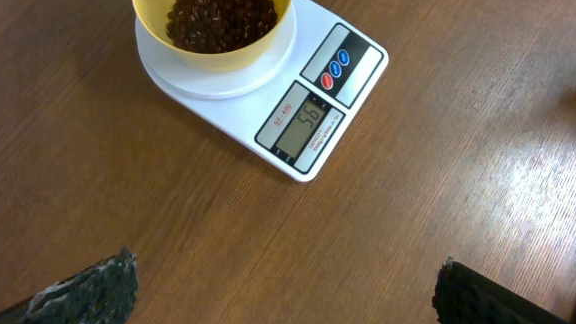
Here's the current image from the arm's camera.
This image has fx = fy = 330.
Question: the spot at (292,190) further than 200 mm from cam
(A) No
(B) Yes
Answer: (B)

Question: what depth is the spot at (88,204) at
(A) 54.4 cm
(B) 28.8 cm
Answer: (B)

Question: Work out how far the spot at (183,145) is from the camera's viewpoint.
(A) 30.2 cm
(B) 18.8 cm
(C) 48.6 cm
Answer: (A)

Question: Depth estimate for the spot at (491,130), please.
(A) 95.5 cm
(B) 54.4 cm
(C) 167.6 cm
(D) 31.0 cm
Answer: (D)

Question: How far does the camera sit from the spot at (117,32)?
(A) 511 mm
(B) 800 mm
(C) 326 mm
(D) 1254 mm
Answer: (C)

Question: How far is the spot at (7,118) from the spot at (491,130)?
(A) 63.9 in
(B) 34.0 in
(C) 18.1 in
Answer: (C)

